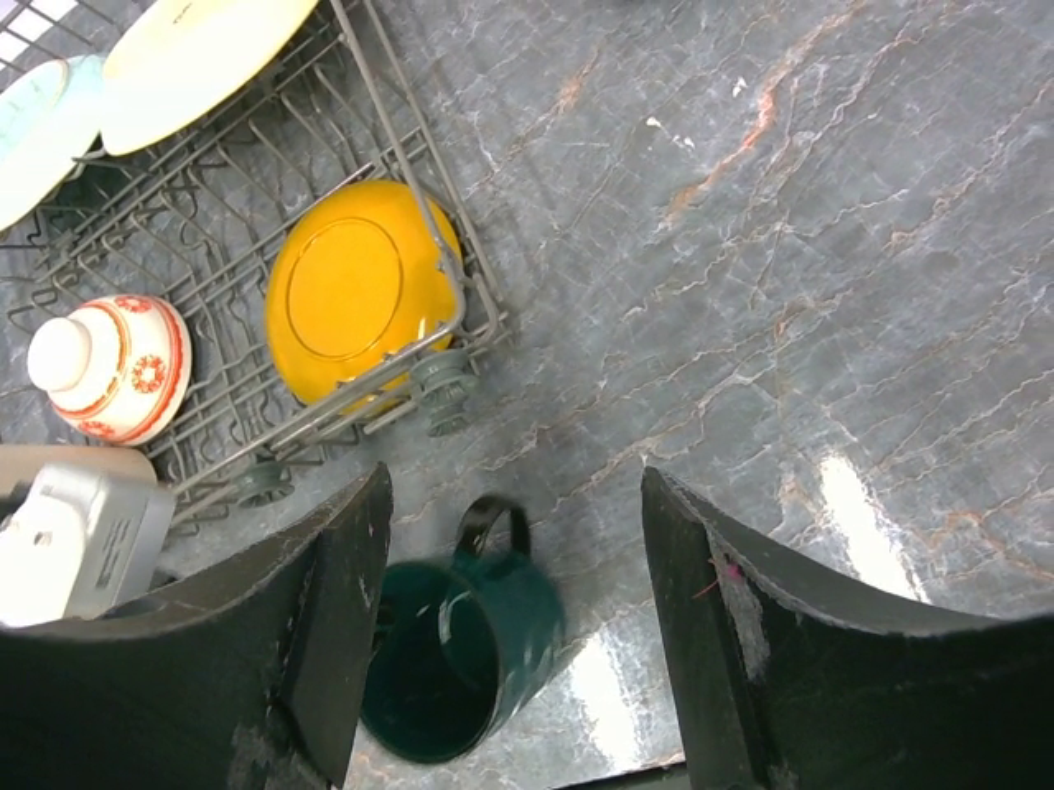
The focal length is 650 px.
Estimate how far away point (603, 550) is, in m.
0.348
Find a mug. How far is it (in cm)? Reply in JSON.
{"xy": [470, 637], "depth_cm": 34.4}
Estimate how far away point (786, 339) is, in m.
0.324
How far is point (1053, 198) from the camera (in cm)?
28.8
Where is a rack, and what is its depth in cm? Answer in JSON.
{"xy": [185, 221], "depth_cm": 48.0}
